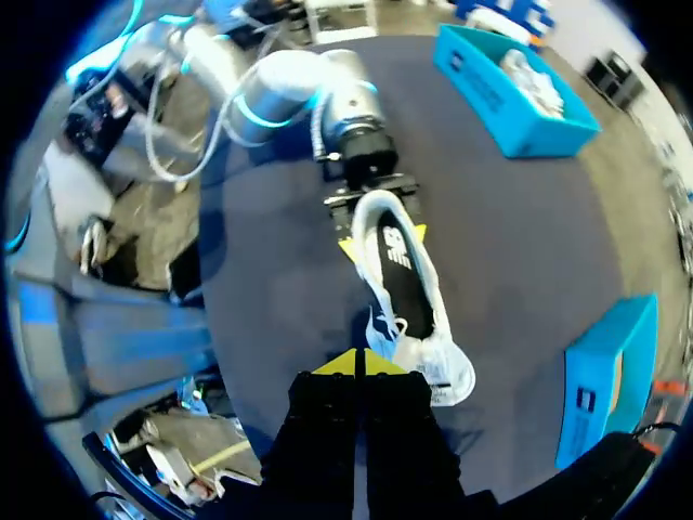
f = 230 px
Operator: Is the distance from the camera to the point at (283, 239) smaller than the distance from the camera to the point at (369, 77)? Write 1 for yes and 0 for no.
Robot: 1
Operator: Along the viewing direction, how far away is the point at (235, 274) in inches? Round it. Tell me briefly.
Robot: I'd say 14 inches.
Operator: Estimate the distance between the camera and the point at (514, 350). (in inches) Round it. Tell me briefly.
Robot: About 12 inches.
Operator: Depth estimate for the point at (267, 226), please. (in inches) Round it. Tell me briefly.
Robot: The depth is 14 inches.
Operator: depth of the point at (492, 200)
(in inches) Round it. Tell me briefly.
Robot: Around 14 inches.
